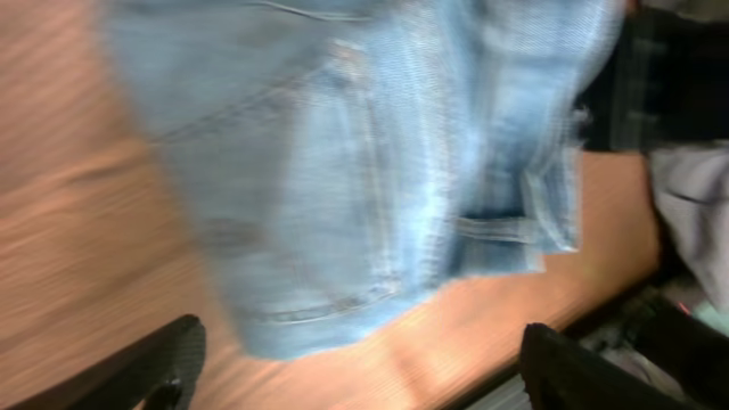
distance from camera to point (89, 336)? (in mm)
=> 249 mm
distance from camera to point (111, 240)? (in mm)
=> 232 mm
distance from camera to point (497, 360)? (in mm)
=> 390 mm
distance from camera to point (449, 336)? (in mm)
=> 355 mm
